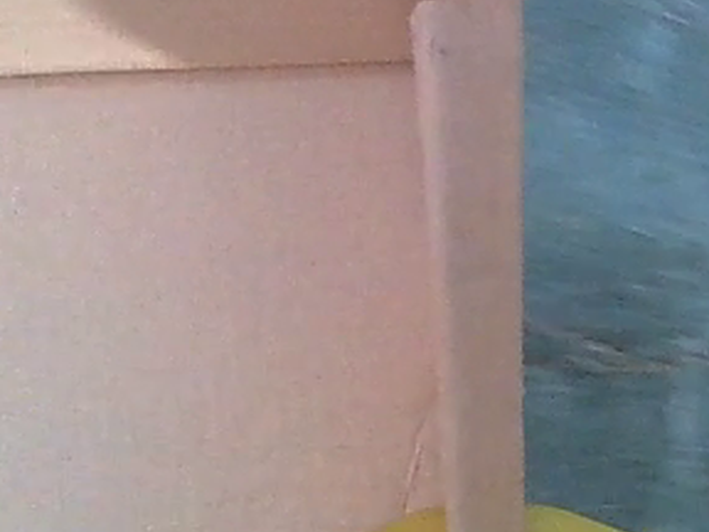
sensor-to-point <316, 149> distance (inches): 6.3
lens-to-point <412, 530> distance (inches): 3.4
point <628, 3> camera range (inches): 6.7
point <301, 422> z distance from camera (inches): 6.0
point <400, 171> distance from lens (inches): 6.1
